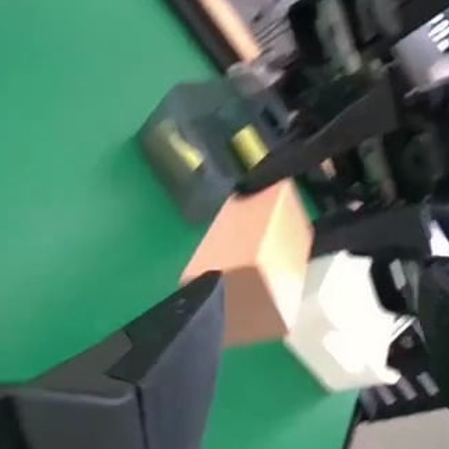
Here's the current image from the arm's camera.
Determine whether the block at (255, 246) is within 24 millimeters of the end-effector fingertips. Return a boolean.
False

